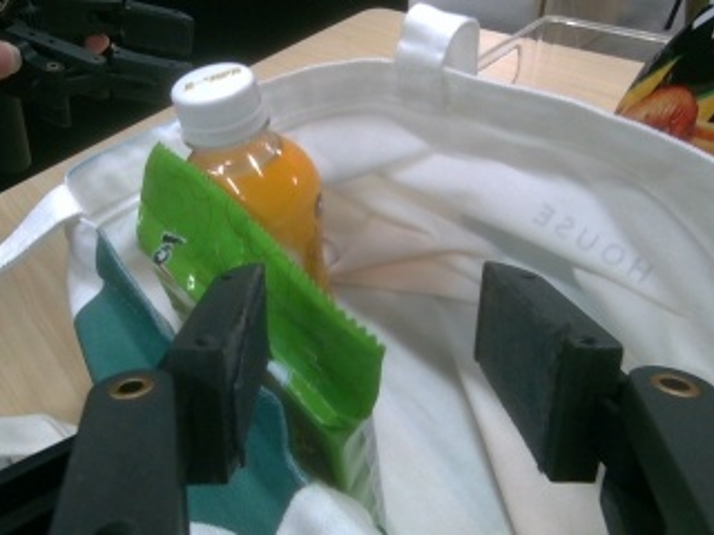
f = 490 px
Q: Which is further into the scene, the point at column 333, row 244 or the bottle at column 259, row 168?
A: The point at column 333, row 244.
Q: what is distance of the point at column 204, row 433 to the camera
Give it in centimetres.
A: 7.1cm.
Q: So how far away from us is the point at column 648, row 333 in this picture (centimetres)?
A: 19.6cm.
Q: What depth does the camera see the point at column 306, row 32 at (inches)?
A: 58.2in.
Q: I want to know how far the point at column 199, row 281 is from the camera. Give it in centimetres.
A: 14.3cm.
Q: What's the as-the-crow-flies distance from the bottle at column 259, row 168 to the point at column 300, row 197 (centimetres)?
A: 1.9cm.
